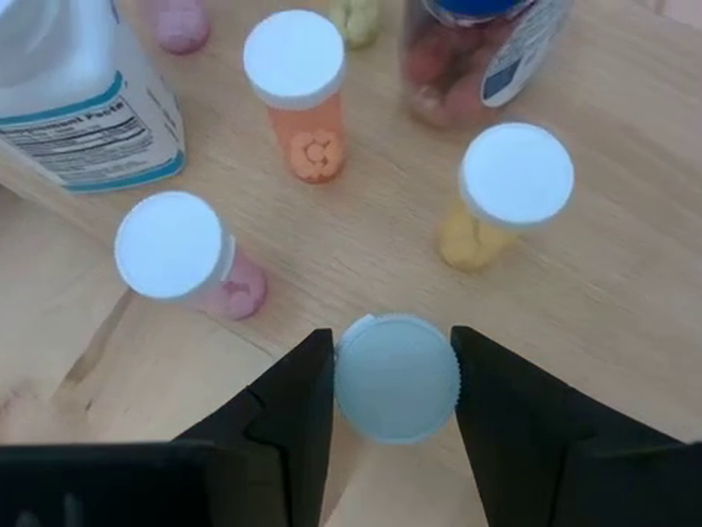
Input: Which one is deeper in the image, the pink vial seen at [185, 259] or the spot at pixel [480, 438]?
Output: The pink vial seen at [185, 259]
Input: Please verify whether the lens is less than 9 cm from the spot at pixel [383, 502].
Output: No
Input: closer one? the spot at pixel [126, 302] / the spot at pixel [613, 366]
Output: The spot at pixel [613, 366]
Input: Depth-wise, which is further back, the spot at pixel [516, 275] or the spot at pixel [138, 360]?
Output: The spot at pixel [138, 360]
